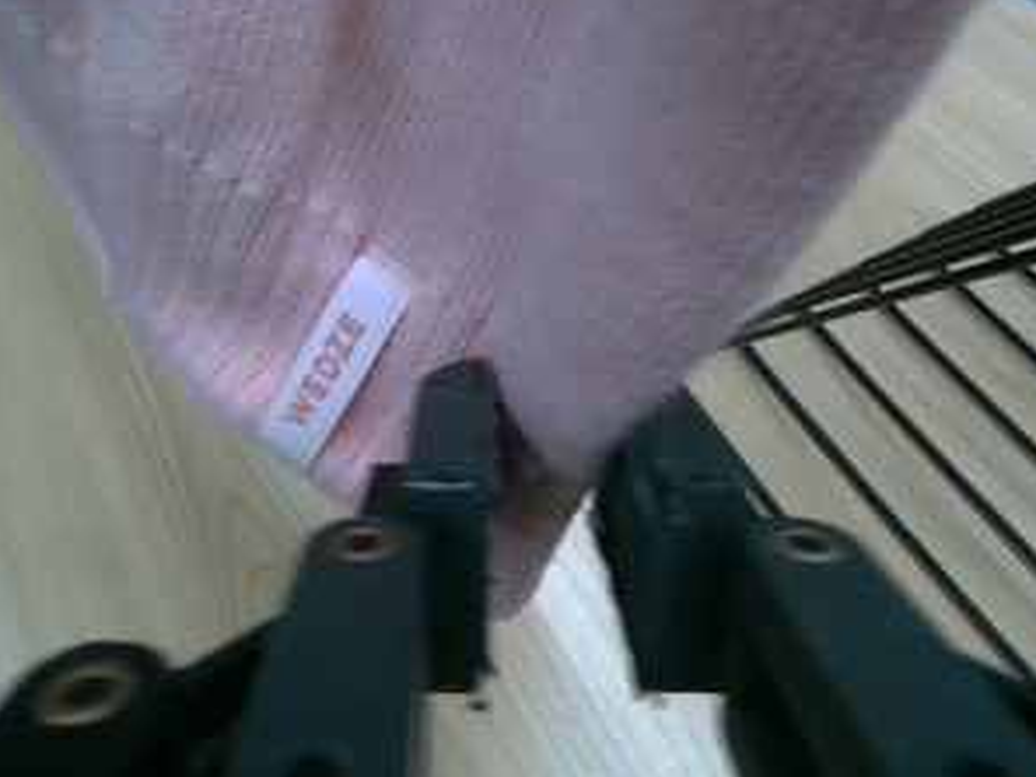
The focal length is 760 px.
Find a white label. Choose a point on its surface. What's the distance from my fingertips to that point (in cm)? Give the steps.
Where the fingertips would meet: at (538, 418), depth ≈ 11.2 cm
White label: at (337, 365), depth ≈ 12.5 cm
Forward = object depth - fingertip depth = 12.5 - 11.2 = 1.3 cm
Right of the fingertips ≈ -3.2 cm
Down from the fingertips ≈ -0.8 cm
Total distance = √(forward² + right² + down²) = √(1.3² + (-3.2)² + (-0.8)²) = 3.5 cm
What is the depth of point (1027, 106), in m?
0.360
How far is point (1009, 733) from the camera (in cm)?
4.8
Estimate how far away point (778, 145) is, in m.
0.064
